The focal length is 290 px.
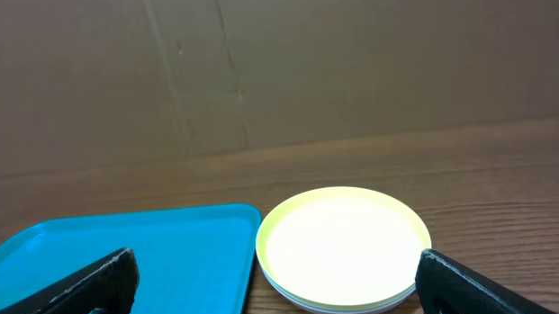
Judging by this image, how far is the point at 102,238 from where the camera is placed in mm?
431

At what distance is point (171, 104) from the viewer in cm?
61.3

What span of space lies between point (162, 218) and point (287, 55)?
0.356 meters

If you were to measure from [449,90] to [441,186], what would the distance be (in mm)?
220

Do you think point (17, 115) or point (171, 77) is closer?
point (171, 77)

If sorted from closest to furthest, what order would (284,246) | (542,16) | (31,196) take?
1. (284,246)
2. (542,16)
3. (31,196)

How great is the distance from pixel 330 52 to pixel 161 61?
330 millimetres

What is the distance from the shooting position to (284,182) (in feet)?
1.613

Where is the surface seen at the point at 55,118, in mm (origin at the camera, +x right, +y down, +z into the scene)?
(-521, -90, 666)

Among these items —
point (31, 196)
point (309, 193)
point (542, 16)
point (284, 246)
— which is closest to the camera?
point (284, 246)

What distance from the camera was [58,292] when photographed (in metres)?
0.063

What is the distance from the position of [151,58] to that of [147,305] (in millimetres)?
457

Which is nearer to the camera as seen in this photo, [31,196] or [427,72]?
[427,72]

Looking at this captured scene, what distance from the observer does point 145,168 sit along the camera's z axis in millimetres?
637

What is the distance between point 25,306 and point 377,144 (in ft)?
1.814

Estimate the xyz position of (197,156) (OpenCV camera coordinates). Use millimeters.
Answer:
(-185, -2, 658)

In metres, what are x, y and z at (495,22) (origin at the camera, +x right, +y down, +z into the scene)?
(0.352, -0.220, 0.477)

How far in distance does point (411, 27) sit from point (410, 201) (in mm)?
301

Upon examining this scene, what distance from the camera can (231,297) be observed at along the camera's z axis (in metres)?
0.301

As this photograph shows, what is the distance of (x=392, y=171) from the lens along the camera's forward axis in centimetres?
46.4

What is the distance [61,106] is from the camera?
0.650m

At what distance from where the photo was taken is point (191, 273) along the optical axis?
33.9 cm

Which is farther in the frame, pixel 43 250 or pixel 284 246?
pixel 43 250
